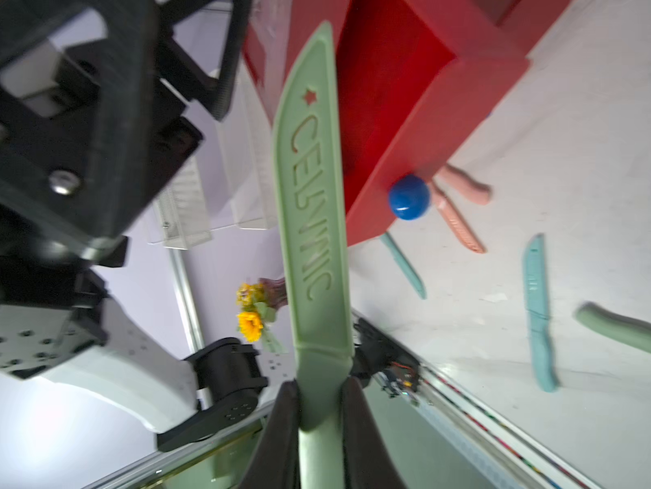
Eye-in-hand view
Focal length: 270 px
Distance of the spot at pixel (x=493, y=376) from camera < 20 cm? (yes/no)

No.

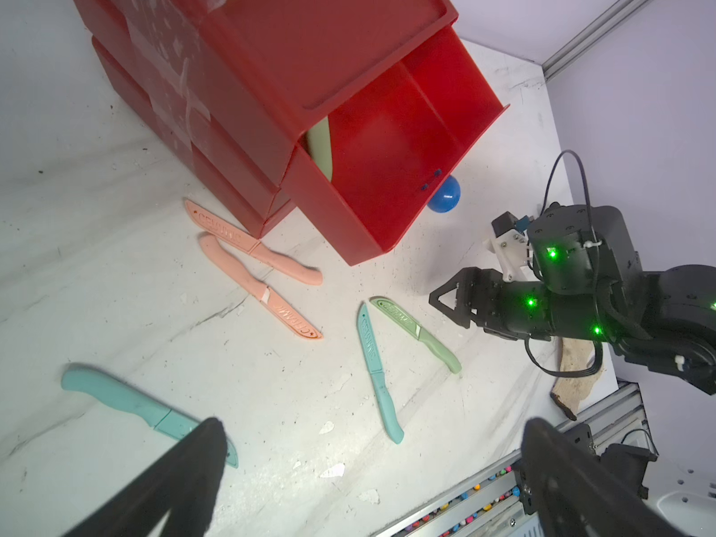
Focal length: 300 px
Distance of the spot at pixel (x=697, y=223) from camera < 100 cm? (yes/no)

Yes.

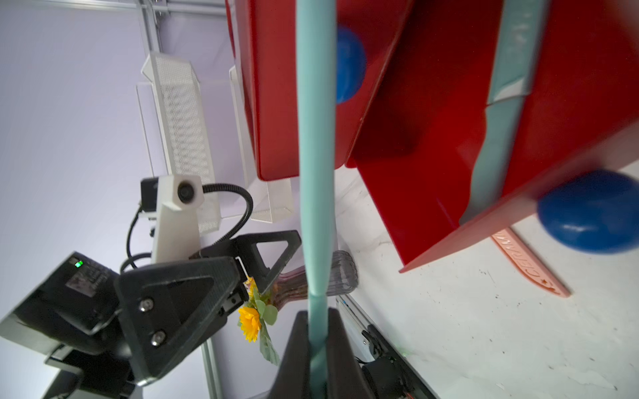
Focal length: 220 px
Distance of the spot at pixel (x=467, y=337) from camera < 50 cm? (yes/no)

Yes.

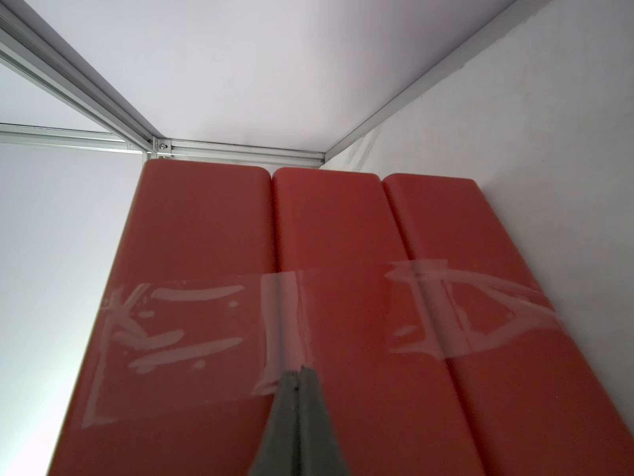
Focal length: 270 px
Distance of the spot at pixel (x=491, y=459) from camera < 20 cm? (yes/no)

Yes.

